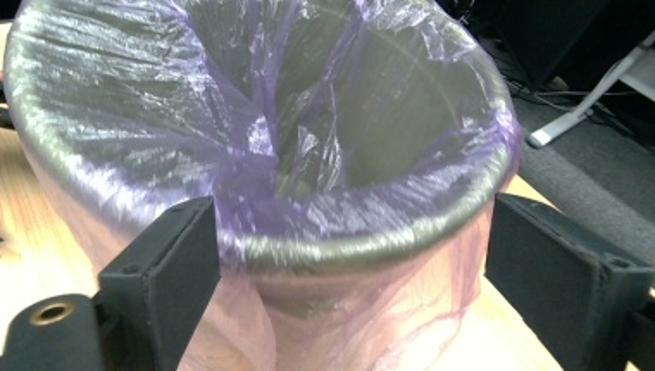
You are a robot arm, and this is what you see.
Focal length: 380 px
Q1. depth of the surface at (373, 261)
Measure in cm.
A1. Approx. 12.9 cm

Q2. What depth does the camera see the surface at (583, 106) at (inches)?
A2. Approx. 66.2 in

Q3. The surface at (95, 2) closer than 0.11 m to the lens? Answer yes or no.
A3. No

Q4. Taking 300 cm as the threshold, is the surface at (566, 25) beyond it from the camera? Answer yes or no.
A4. No

